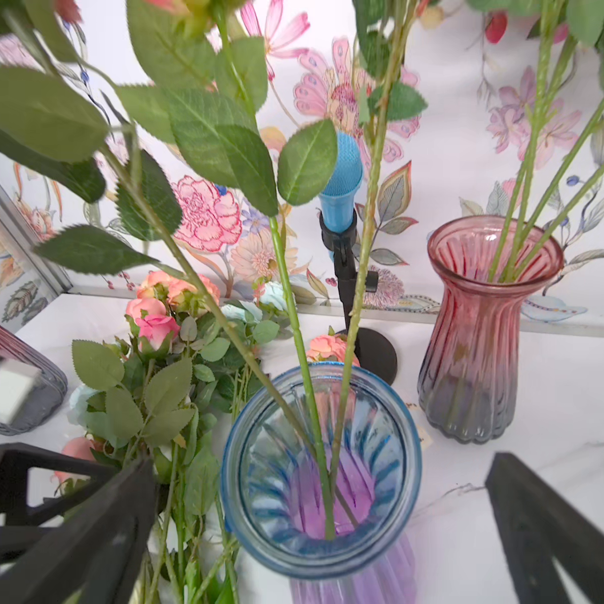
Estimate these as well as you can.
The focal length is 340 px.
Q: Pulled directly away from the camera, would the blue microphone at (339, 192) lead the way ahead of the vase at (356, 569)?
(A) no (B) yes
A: (B) yes
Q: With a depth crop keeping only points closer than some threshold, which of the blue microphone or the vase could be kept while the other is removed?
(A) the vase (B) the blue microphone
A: (A) the vase
